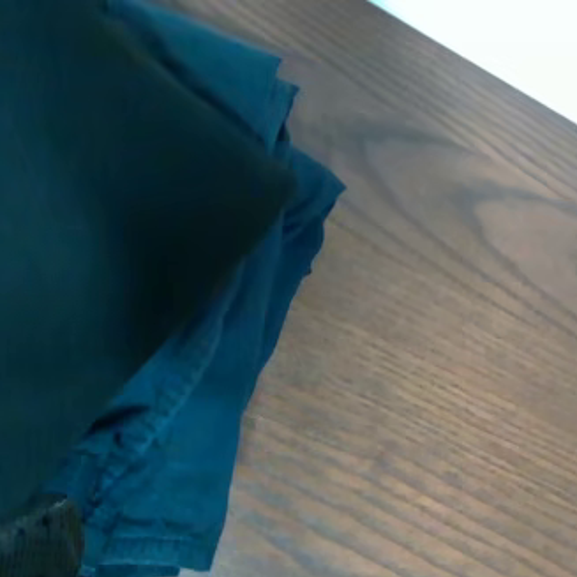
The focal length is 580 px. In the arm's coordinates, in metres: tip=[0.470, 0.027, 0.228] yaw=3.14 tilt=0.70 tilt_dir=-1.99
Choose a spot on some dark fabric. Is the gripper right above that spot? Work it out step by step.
Dark fabric: at (34, 202)
Going straight down, the gripper lands at: (228, 459)
Offset right in the picture ~ -0.072 m
Offset up in the picture ~ 0.084 m
Picture right, in the arm's axes = (cos(yaw), sin(yaw)) = (cos(3.14), sin(3.14)) = (-1.000, 0.002)
Picture up, in the arm's axes = (-sin(yaw), cos(yaw)) = (-0.002, -1.000)
Move = offset right * picture right + offset up * picture up = -0.072 * (-1.000, 0.002) + 0.084 * (-0.002, -1.000) = (0.072, -0.084) m
Goal = tip + move = (0.470, 0.027) + (0.072, -0.084) = (0.542, -0.057) m
Length of the move = sqrt(0.072**2 + (-0.084)**2) = 0.111 m
Lined up (within 0.02 m)? 0.111 >= 0.02, so no
